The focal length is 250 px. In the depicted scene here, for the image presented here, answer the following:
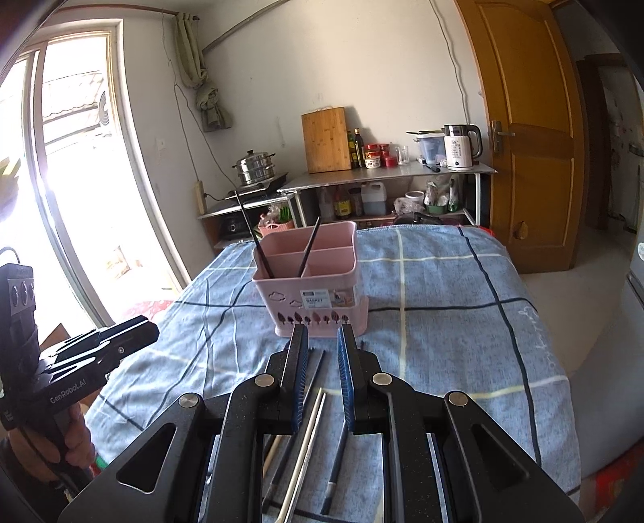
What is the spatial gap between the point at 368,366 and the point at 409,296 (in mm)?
331

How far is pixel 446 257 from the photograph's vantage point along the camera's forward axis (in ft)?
1.533

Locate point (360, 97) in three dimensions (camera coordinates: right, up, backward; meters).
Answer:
(0.266, 1.128, -1.324)

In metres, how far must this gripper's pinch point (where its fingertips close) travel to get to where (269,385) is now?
0.058

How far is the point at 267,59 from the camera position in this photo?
4.184 feet

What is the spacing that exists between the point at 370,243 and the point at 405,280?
172 millimetres

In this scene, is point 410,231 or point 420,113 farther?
point 420,113

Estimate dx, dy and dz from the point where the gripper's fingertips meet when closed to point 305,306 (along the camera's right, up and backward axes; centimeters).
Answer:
(-2.2, -1.5, -21.6)

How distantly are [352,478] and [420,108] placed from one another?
175.7 centimetres

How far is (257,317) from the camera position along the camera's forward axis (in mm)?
433

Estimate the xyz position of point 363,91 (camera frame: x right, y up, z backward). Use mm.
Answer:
(284, 1168, -1295)

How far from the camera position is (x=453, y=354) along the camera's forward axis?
0.893 ft

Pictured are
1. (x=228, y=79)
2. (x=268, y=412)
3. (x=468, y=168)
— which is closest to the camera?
(x=268, y=412)

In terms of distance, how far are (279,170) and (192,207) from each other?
691mm

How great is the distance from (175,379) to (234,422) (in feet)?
1.238

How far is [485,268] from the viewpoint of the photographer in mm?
401

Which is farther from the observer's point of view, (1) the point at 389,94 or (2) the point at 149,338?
(1) the point at 389,94

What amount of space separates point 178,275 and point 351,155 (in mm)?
1422

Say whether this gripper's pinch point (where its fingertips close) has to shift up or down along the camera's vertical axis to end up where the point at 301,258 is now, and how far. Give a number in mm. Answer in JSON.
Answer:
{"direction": "up", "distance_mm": 53}

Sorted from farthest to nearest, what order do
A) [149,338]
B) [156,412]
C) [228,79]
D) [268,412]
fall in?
[228,79], [156,412], [149,338], [268,412]

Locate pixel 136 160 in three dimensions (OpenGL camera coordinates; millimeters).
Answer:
(-1121, 669, -1094)

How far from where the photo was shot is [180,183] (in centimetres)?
137.5

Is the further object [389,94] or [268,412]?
[389,94]

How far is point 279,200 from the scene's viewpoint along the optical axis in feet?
4.435

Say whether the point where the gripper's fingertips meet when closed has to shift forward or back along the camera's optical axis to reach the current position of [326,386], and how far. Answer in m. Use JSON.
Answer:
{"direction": "forward", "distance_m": 0.159}

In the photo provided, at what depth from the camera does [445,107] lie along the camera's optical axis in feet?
3.912

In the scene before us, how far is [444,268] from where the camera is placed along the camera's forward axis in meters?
0.433
